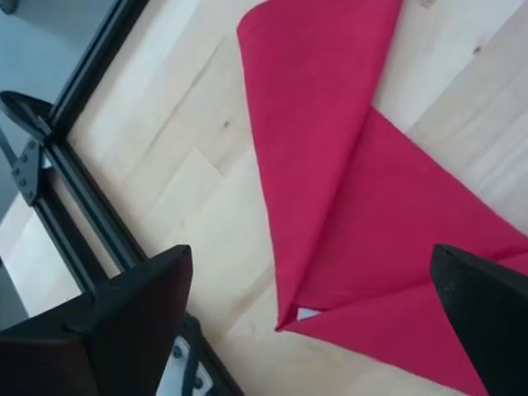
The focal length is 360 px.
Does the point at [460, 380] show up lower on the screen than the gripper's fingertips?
yes
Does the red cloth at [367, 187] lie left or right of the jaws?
right
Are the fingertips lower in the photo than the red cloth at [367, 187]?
yes
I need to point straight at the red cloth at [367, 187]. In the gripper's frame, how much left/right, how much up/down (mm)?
50 mm right, 21 mm down
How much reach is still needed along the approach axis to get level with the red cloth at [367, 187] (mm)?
143 mm
